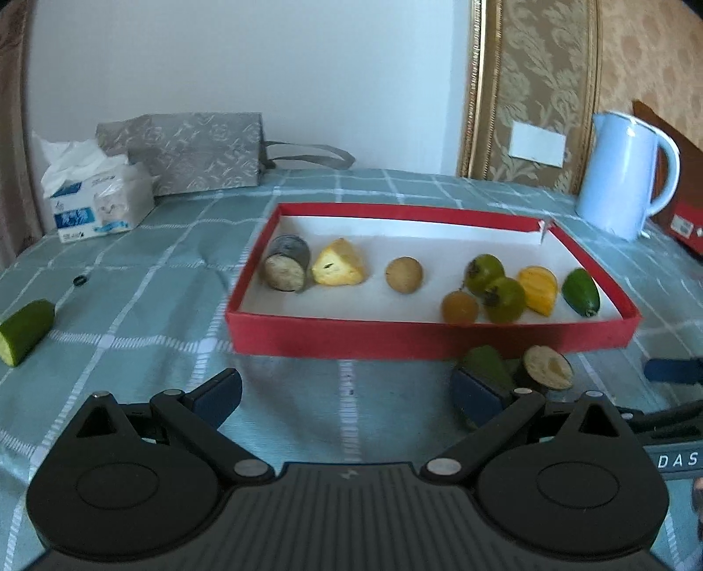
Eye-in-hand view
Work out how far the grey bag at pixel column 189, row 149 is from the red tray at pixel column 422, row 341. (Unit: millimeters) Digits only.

444

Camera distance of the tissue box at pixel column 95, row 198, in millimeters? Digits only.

308

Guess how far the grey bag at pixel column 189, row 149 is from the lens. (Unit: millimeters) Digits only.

425

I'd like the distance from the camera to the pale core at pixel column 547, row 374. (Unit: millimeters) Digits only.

150

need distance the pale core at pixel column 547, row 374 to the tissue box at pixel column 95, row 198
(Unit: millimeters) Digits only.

480

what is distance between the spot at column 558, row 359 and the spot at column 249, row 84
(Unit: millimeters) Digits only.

789

